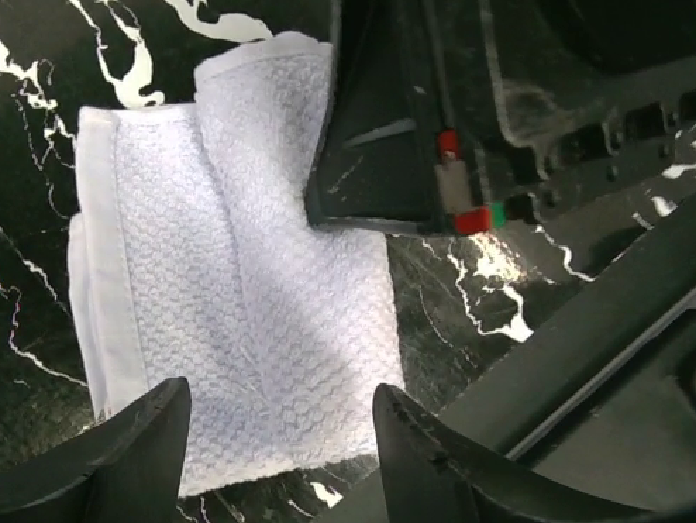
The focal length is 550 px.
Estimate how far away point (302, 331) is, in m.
0.188
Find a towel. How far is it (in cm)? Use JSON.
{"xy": [206, 282], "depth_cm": 20.3}
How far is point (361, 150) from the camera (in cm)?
14.7
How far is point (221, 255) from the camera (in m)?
0.204
